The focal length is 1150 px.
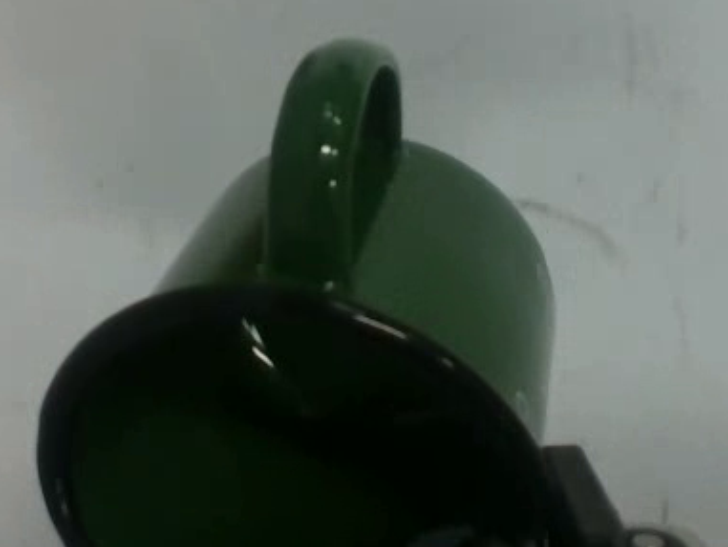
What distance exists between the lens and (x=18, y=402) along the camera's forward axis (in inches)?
15.63

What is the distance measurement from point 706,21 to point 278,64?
125 millimetres

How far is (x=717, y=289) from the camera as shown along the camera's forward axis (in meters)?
0.340

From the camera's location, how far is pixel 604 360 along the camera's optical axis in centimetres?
35.0

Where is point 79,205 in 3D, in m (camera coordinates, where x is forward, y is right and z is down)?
(0.380, -0.094, -0.022)

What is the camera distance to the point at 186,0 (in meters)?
0.361

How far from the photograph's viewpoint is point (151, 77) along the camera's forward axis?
0.367 meters

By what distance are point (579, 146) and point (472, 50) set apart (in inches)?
1.66

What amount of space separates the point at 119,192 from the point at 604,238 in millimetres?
155

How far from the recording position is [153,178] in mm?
373

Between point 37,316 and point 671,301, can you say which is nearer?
point 671,301

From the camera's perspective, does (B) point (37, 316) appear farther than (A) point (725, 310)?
Yes

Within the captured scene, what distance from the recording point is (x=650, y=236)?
13.44 inches

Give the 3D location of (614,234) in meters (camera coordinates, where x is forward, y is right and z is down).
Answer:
(0.343, 0.074, -0.012)

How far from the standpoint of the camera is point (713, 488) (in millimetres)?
349

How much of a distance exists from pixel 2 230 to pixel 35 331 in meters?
0.036

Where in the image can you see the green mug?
[335,408]
